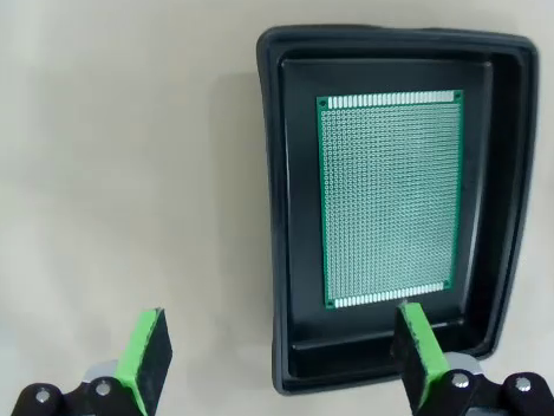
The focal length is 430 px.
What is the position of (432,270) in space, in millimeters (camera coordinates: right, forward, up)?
(92, 239, -37)

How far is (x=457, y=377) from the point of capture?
97 millimetres

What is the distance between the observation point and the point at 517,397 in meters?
0.084

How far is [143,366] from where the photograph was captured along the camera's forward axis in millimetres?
115

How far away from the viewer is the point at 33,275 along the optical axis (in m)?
0.218

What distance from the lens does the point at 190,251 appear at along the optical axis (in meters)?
0.221

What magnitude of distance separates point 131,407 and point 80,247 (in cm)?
14.3

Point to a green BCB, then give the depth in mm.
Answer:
(391, 199), 220 mm

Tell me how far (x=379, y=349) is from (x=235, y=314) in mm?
88

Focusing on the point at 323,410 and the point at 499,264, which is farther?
the point at 323,410

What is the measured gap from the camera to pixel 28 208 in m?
0.204

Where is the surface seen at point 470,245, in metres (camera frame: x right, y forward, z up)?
(0.116, 0.236, -0.023)

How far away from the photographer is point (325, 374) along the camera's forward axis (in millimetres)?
228

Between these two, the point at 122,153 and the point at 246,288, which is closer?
the point at 122,153

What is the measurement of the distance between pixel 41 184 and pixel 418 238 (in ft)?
0.681

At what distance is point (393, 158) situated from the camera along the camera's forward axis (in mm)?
213

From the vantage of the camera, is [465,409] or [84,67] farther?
[84,67]

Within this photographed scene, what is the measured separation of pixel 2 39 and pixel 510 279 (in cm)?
30.2
